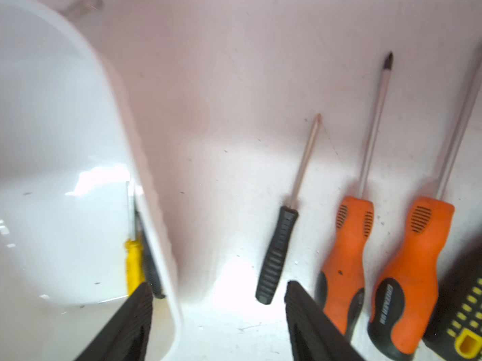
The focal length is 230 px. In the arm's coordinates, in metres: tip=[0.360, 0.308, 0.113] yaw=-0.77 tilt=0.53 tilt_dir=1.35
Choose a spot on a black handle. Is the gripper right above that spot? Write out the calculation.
Black handle: at (276, 254)
Spot straight below the gripper: (260, 227)
Error right in the image ≈ 0.013 m
Error up in the image ≈ -0.014 m
Image right, in the arm's axes = (cos(yaw), sin(yaw)) = (cos(-0.77), sin(-0.77)) = (0.718, -0.696)
Image up, in the arm's axes = (-sin(yaw), cos(yaw)) = (0.696, 0.718)
Move = error right · image right + error up · image up = 0.013 · (0.718, -0.696) + (-0.014) · (0.696, 0.718) = (0.000, -0.019) m
New position = tip + move = (0.360, 0.308) + (0.000, -0.019) = (0.360, 0.289) m
Length of the move = √(0.000² + (-0.019)²) = 0.019 m
Lined up (within 0.02 m)? 0.019 < 0.02, so yes
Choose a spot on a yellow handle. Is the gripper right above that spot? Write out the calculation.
Yellow handle: at (133, 245)
Spot straight below the gripper: (260, 227)
Error right in the image ≈ -0.106 m
Error up in the image ≈ -0.017 m
Image right, in the arm's axes = (cos(yaw), sin(yaw)) = (cos(-0.77), sin(-0.77)) = (0.718, -0.696)
Image up, in the arm's axes = (-sin(yaw), cos(yaw)) = (0.696, 0.718)
Move = error right · image right + error up · image up = -0.106 · (0.718, -0.696) + (-0.017) · (0.696, 0.718) = (-0.088, 0.062) m
New position = tip + move = (0.360, 0.308) + (-0.088, 0.062) = (0.272, 0.370) m
Length of the move = √((-0.088)² + 0.062²) = 0.108 m
Lined up (within 0.02 m)? 0.108 ≥ 0.02, so no
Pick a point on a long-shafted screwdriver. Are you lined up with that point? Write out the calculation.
Long-shafted screwdriver: at (405, 296)
Spot straight below the gripper: (260, 227)
Error right in the image ≈ 0.094 m
Error up in the image ≈ -0.026 m
Image right, in the arm's axes = (cos(yaw), sin(yaw)) = (cos(-0.77), sin(-0.77)) = (0.718, -0.696)
Image up, in the arm's axes = (-sin(yaw), cos(yaw)) = (0.696, 0.718)
Move = error right · image right + error up · image up = 0.094 · (0.718, -0.696) + (-0.026) · (0.696, 0.718) = (0.049, -0.084) m
New position = tip + move = (0.360, 0.308) + (0.049, -0.084) = (0.409, 0.224) m
Length of the move = √(0.049² + (-0.084)²) = 0.097 m
Lined up (within 0.02 m)? 0.097 ≥ 0.02, so no
